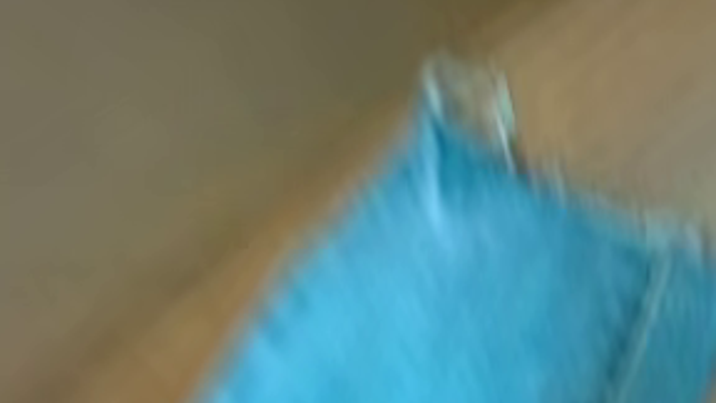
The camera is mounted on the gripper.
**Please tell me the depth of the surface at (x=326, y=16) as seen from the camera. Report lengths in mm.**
roughly 226 mm

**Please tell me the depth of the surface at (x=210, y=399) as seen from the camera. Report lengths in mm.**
roughly 291 mm

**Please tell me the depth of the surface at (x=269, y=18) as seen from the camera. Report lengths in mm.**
roughly 220 mm

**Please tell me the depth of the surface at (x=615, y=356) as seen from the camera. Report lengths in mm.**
roughly 213 mm

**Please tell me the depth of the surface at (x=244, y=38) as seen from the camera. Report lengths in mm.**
roughly 223 mm

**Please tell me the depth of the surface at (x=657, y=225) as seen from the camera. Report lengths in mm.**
roughly 211 mm

